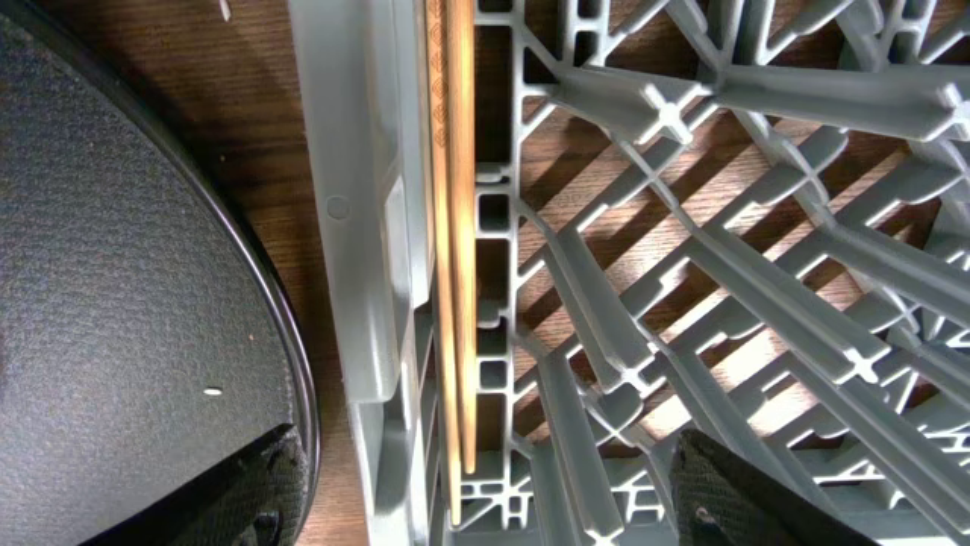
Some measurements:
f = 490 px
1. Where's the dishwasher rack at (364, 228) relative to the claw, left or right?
left
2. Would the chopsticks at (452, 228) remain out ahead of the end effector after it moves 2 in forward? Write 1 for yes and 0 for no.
1
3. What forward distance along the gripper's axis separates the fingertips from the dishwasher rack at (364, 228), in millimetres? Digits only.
6
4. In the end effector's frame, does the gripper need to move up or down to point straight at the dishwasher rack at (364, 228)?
up
